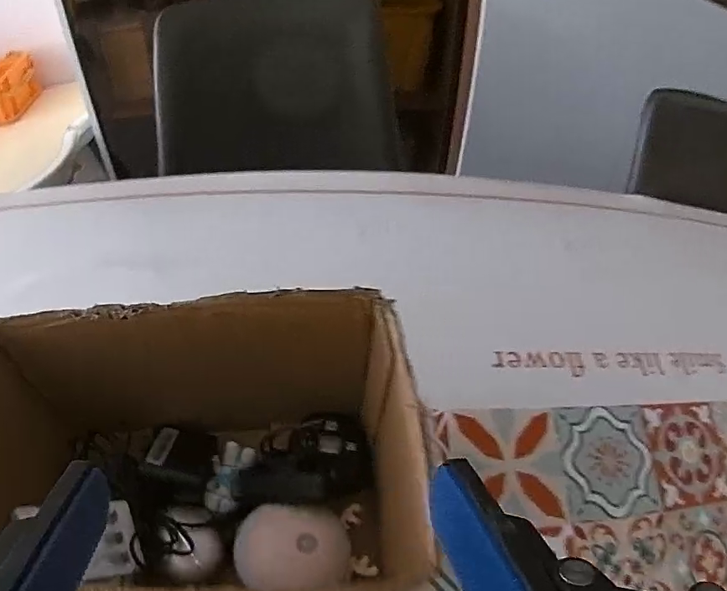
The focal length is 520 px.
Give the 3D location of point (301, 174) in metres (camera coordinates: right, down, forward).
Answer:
(-0.069, -0.140, 0.583)

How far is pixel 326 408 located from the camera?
0.35 m

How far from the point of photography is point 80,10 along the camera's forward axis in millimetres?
879

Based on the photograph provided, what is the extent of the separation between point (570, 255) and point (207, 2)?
2.150 feet

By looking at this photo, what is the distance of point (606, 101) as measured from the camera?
961mm

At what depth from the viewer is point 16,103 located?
113.4 cm

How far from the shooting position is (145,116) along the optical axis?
113.3 centimetres

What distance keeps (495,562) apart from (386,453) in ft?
0.70

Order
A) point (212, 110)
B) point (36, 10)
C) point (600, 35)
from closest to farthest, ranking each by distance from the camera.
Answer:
point (212, 110)
point (600, 35)
point (36, 10)

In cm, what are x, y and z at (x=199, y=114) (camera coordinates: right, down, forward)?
(-26.0, -30.3, 78.5)

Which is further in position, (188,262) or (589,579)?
(188,262)

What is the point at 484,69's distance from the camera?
0.93 metres

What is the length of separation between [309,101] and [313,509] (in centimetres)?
68.0

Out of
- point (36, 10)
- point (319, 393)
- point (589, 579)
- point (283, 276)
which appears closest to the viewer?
point (589, 579)

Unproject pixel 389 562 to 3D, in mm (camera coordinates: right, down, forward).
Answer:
(20, 155, 274)

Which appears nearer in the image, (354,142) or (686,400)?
(686,400)

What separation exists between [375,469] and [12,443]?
23.4cm

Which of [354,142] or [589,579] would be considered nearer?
[589,579]

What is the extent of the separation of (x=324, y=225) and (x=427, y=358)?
0.603 feet

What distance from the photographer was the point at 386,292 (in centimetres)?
47.6

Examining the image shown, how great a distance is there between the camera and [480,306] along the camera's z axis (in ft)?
1.55

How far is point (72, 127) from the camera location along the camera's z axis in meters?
1.11

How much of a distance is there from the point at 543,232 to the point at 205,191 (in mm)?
382
